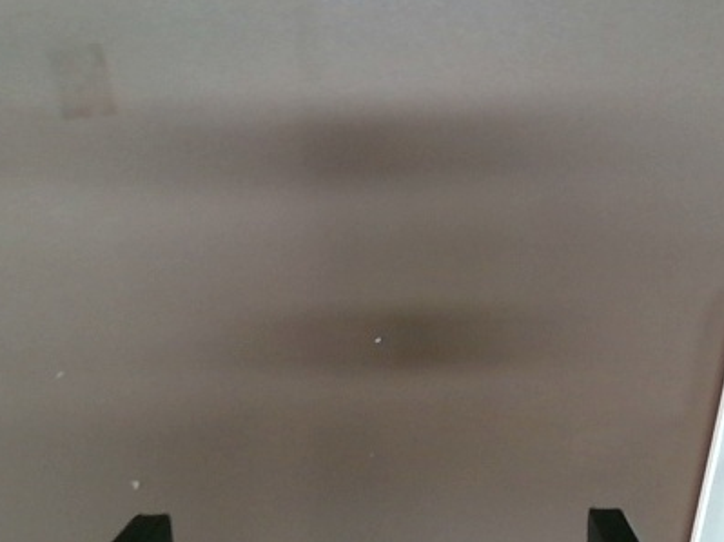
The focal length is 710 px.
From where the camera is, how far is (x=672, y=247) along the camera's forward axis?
32.8cm

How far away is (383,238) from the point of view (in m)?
0.330

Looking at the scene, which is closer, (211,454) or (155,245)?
(155,245)

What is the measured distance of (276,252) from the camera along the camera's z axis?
334mm

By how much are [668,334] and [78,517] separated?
316 mm

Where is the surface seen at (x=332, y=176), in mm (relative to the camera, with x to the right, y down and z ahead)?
(-13, -43, 323)

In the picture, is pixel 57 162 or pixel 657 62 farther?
pixel 57 162

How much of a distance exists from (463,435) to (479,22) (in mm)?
202

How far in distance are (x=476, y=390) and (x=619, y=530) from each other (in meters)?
0.220

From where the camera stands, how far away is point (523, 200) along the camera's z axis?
323 millimetres

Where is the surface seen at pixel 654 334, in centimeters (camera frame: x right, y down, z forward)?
(14.7, 3.2, 34.1)

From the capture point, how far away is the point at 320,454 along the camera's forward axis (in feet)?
1.195

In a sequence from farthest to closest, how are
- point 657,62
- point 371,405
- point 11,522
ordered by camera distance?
point 11,522, point 371,405, point 657,62

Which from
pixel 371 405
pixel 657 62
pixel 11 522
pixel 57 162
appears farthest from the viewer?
pixel 11 522

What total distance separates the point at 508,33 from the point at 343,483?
237 mm

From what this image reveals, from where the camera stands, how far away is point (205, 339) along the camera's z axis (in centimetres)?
34.7

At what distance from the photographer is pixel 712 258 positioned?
12.94 inches

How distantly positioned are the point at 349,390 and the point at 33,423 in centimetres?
15.6

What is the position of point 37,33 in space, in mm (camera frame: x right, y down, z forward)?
(-137, -101, 308)

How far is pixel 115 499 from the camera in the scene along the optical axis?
14.74 inches

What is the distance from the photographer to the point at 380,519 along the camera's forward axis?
0.375 m

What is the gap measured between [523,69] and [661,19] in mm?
65

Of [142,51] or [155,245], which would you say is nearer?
[142,51]
